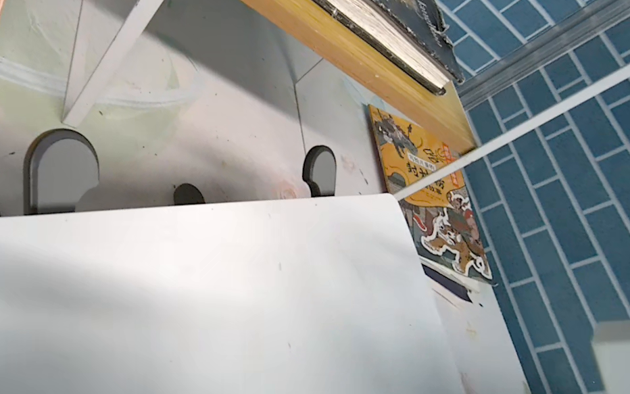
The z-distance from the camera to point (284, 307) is 228 millimetres.
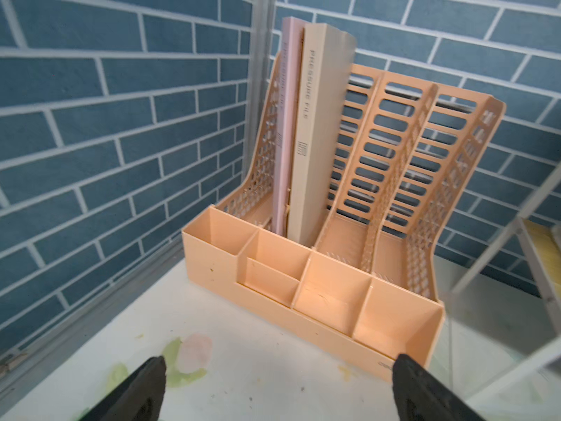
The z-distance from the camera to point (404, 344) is 307 millimetres.
